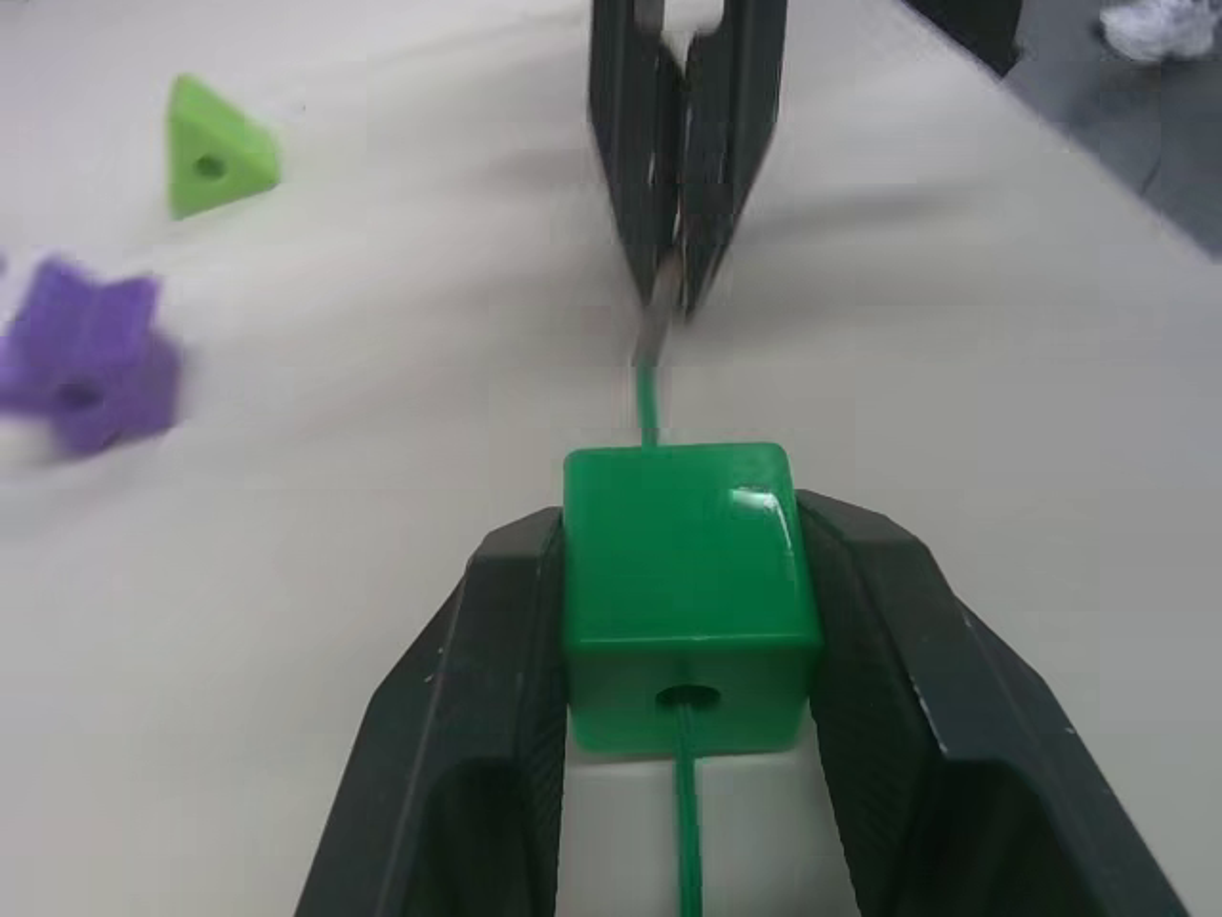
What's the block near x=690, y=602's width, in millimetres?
27 mm.
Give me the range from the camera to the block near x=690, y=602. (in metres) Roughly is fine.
0.08 m.
